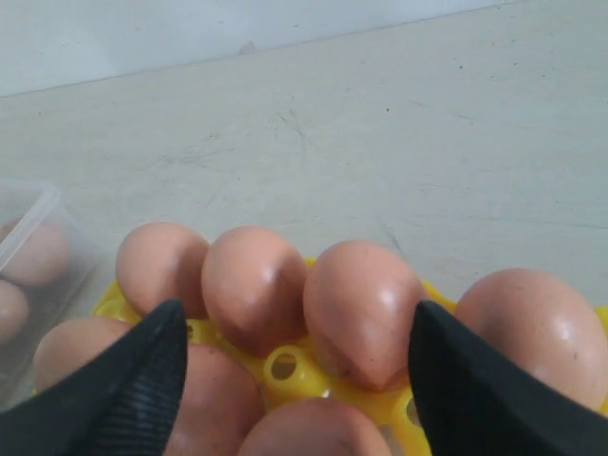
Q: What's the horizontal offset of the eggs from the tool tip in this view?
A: Right by 1.9 cm
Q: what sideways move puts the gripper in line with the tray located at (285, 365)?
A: Left by 0.5 cm
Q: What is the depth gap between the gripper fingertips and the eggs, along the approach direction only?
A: Approx. 2.2 cm
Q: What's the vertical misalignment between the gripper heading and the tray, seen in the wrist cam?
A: Down by 3.7 cm
